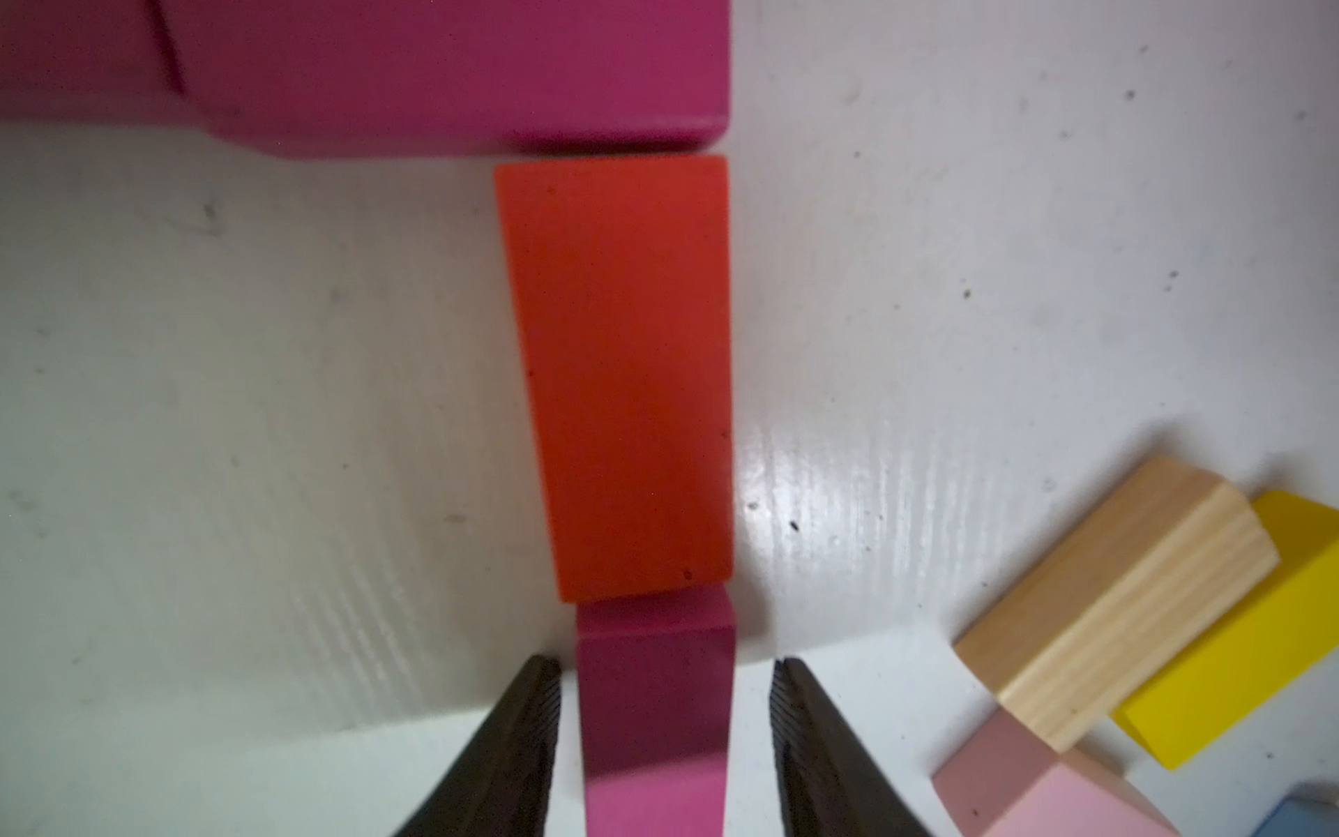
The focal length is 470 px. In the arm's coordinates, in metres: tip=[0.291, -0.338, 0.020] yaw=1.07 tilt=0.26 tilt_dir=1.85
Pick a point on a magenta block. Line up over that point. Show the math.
Magenta block: at (656, 696)
Spot straight below the gripper: (667, 679)
Error right in the picture ≈ -0.004 m
Error up in the picture ≈ 0.008 m, ignoring height (the point only appears below the landing spot because of the viewpoint)
Picture right, in the arm's axes = (cos(yaw), sin(yaw)) = (cos(1.07), sin(1.07)) = (0.480, 0.877)
Picture up, in the arm's axes = (-sin(yaw), cos(yaw)) = (-0.877, 0.480)
Move = error right × picture right + error up × picture up = -0.004 × (0.480, 0.877) + 0.008 × (-0.877, 0.480) = (-0.009, 0.000) m
New position = tip + move = (0.291, -0.338) + (-0.009, 0.000) = (0.282, -0.338) m
Length of the move = √((-0.009)² + 0.000²) = 0.009 m
Already lined up (within 0.02 m)? 0.009 < 0.02, so yes
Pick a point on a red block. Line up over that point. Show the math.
Red block: at (623, 377)
Spot straight below the gripper: (667, 679)
Error right in the picture ≈ -0.009 m
Error up in the picture ≈ 0.061 m
Picture right, in the arm's axes = (cos(yaw), sin(yaw)) = (cos(1.07), sin(1.07)) = (0.480, 0.877)
Picture up, in the arm's axes = (-sin(yaw), cos(yaw)) = (-0.877, 0.480)
Move = error right × picture right + error up × picture up = -0.009 × (0.480, 0.877) + 0.061 × (-0.877, 0.480) = (-0.058, 0.021) m
New position = tip + move = (0.291, -0.338) + (-0.058, 0.021) = (0.233, -0.317) m
Length of the move = √((-0.058)² + 0.021²) = 0.062 m
Already lined up (within 0.02 m)? 0.062 ≥ 0.02, so no
